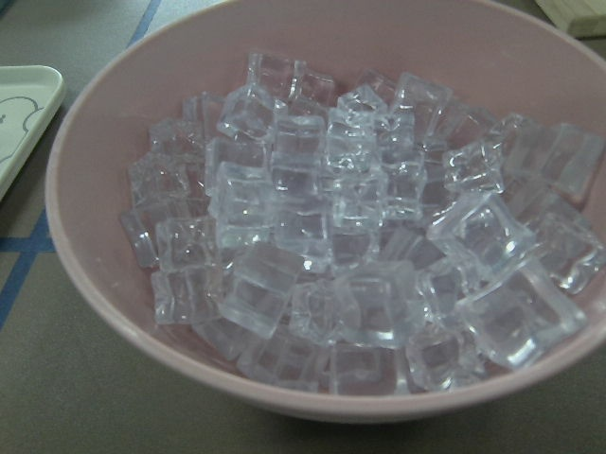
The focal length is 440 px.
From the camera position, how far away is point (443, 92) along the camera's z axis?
0.21 metres

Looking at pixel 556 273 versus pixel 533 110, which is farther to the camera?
pixel 533 110

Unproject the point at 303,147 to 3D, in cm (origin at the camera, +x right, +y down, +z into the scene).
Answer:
(0.0, -3.5, 18.9)

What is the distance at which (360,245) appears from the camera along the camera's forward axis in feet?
0.55

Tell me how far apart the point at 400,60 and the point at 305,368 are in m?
0.16

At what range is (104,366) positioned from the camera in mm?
201

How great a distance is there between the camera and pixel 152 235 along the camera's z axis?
0.557 ft

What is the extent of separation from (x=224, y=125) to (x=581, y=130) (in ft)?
0.48

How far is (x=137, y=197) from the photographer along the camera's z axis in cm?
17.9

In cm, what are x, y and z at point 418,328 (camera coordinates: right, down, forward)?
(3.8, 3.2, 14.4)

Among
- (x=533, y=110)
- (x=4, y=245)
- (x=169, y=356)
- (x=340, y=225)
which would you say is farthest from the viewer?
(x=4, y=245)

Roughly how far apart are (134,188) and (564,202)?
0.546 feet

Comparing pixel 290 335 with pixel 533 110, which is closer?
pixel 290 335

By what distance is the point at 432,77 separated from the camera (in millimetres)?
221

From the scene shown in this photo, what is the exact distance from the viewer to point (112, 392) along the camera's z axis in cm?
19.3

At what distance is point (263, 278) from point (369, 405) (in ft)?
0.23

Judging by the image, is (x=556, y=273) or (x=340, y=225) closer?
(x=556, y=273)

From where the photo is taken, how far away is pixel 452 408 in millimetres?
94

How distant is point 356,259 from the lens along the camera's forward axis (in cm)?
16.4

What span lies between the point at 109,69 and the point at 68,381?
13.7cm

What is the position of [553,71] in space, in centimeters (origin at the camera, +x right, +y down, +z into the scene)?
(10.2, -6.5, 18.0)

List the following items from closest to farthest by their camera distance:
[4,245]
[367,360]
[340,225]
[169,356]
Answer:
[169,356]
[367,360]
[340,225]
[4,245]

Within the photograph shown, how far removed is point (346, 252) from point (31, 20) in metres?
0.42
